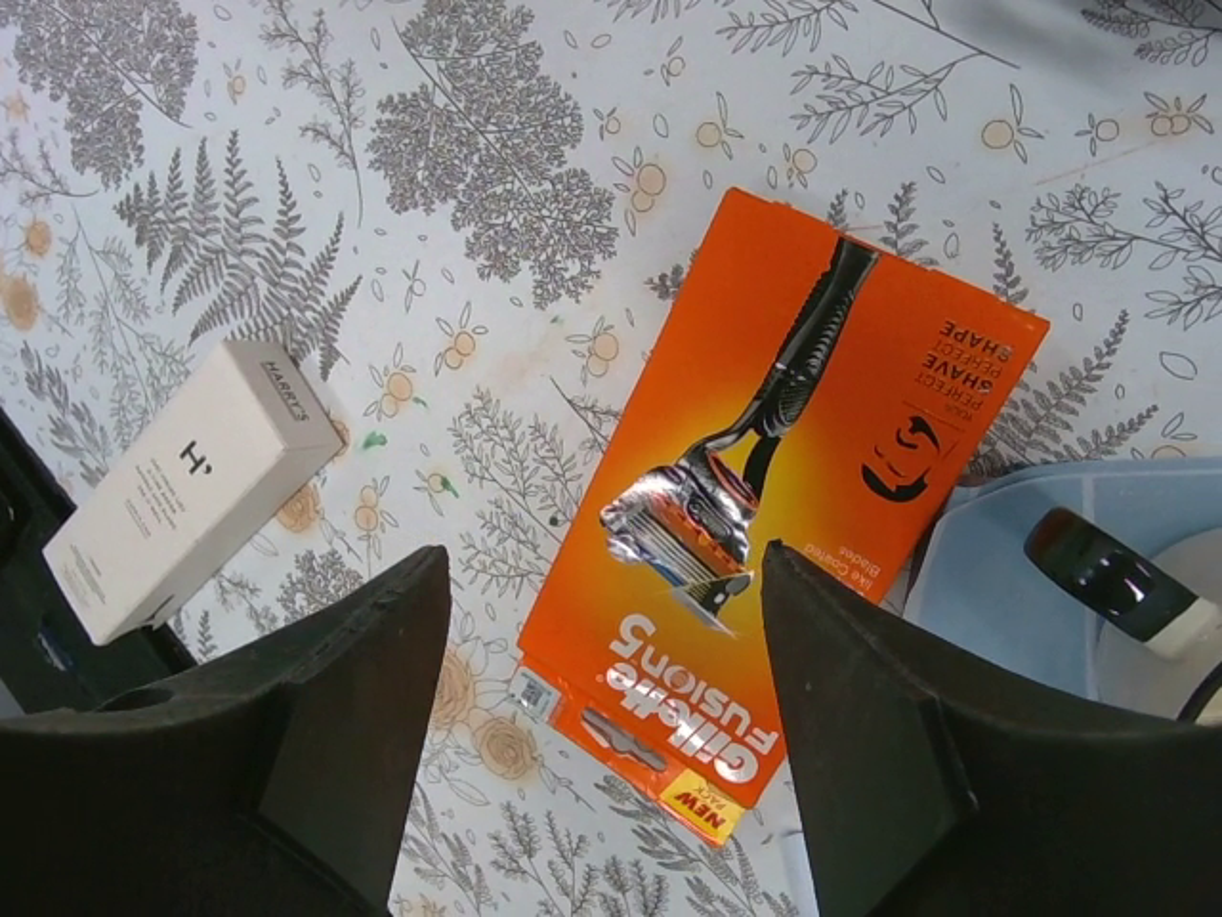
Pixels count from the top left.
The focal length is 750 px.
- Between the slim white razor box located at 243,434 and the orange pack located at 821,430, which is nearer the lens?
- It looks like the orange pack is nearer.
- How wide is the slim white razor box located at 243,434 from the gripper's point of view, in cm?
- The slim white razor box located at 243,434: about 6.3cm.
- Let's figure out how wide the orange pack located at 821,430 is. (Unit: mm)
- Close to 97mm.
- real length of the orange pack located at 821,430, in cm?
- 19.8cm or so.
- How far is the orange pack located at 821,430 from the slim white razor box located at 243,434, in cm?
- 22.7cm or so.
